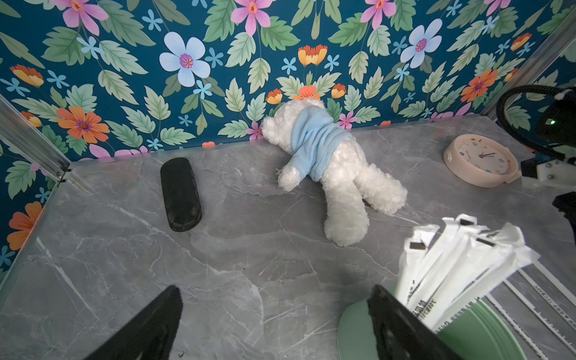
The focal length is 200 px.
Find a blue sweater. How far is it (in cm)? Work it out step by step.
Location: (316, 135)
Edge pixels: (294, 167), (331, 116)
Span in pixels = sqrt((331 - 294)^2 + (167 - 116)^2) = 63 px
True span: about 11.5 cm
Depth = focal length * true span / span in pixels = 200 * 11.5 / 63 = 36.5 cm
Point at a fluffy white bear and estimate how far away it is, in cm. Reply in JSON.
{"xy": [352, 180], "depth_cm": 36.6}
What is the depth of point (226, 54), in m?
0.380
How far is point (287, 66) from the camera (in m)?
0.414
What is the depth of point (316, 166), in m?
0.371
